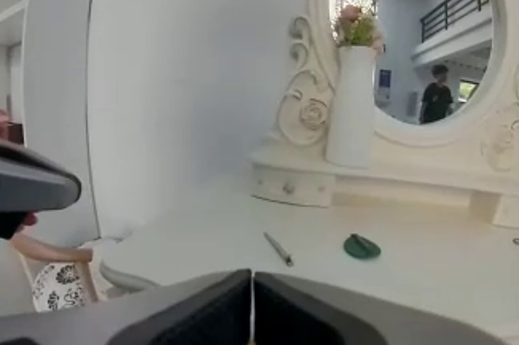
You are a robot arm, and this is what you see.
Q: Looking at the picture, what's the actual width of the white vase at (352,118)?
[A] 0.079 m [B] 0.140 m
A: [A] 0.079 m
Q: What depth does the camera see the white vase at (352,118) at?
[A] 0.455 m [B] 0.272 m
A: [A] 0.455 m
